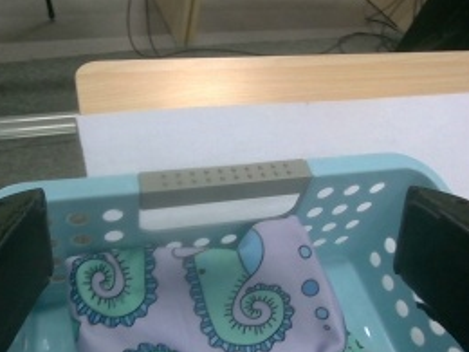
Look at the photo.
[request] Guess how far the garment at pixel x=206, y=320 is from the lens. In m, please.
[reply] 0.188
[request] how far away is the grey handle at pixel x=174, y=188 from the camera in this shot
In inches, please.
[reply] 6.6
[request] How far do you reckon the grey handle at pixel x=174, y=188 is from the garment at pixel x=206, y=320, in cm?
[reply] 6.9
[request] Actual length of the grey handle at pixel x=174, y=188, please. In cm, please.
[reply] 7.8
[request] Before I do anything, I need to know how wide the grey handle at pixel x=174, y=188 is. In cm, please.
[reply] 1.5
